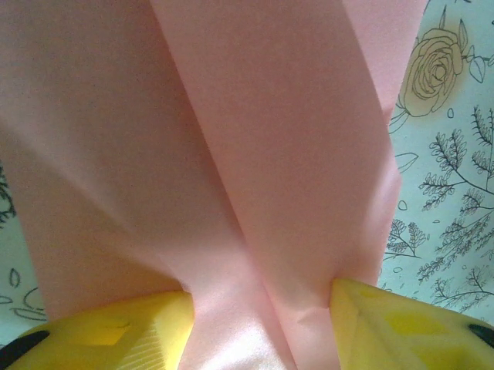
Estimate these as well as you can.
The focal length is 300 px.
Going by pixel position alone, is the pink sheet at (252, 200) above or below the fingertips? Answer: above
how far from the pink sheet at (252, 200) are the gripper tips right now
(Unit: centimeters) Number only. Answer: 3.2
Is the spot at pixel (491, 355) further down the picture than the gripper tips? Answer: yes
